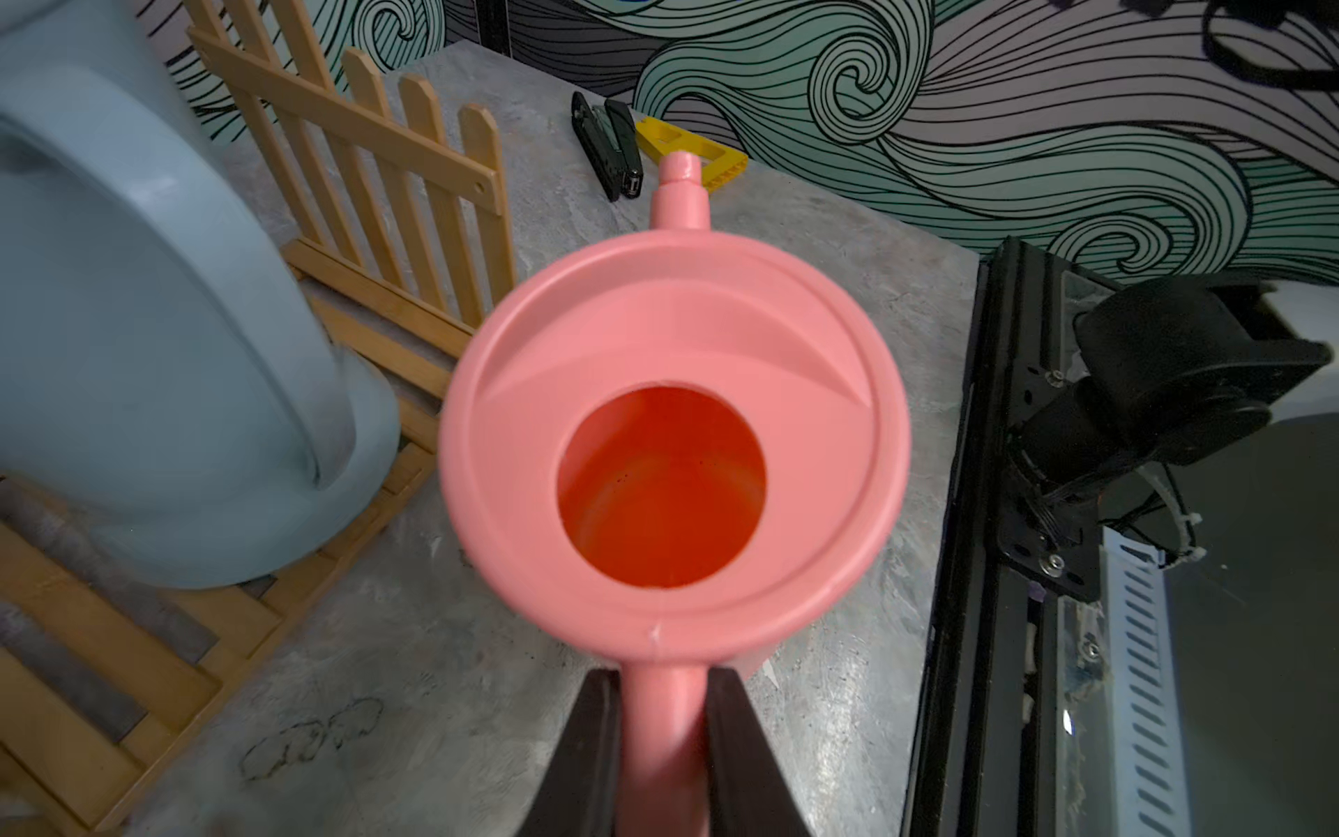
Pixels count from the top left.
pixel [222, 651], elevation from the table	1.6 cm
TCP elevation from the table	17.5 cm
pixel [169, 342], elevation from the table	14.8 cm
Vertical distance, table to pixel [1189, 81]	16.4 cm
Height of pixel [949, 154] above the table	5.3 cm
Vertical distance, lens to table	28.1 cm
